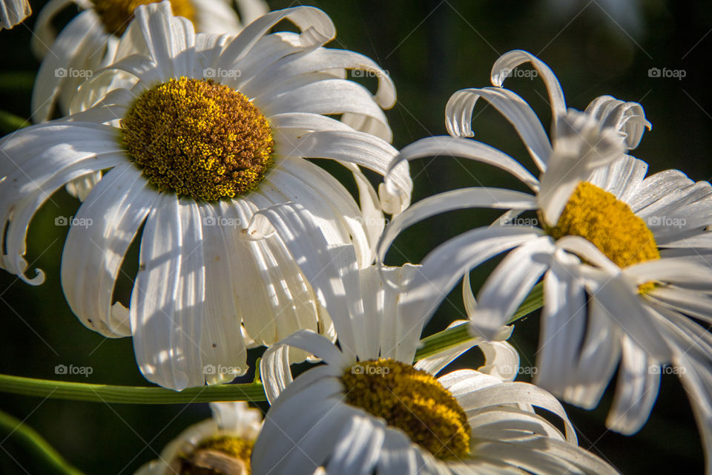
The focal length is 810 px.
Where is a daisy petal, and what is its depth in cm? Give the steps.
Location: (220, 301)
Edges: (213, 205), (225, 381)
Size in the image = √((225 − 213)² + (381 − 205)²) = 176 px
Physical size ≈ 2.8 cm
Distance from the camera = focal length × physical size ÷ size in the image = 810 × 2.8 ÷ 176 = 12.9 cm
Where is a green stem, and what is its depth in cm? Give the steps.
Location: (464, 329)
Edges: (415, 353), (543, 297)
Size in the image = √((543 − 415)² + (353 − 297)²) = 140 px
Physical size ≈ 2.2 cm
Distance from the camera = focal length × physical size ÷ size in the image = 810 × 2.2 ÷ 140 = 12.7 cm
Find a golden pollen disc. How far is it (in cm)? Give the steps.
Location: (198, 139)
Edges: (122, 119), (272, 160)
Size in the image = √((272 − 122)² + (160 − 119)²) = 156 px
Physical size ≈ 2.6 cm
Distance from the camera = focal length × physical size ÷ size in the image = 810 × 2.6 ÷ 156 = 13.5 cm
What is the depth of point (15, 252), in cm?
12.5
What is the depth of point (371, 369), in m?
0.121
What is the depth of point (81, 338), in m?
0.184
